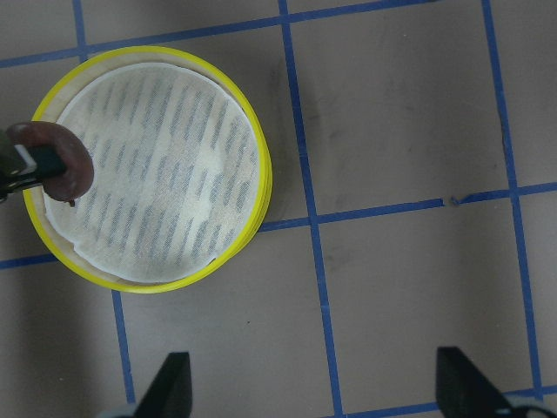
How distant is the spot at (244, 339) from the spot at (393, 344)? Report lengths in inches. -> About 7.0 inches.
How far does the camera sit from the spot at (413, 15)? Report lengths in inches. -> I'd say 18.5 inches.
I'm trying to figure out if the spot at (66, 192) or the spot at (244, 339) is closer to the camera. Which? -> The spot at (66, 192) is the nearer one.
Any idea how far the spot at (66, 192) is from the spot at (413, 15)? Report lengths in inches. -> That's roughly 16.4 inches.
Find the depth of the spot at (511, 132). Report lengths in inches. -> It's 18.5 inches away.
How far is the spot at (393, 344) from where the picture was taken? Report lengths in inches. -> Looks like 18.8 inches.
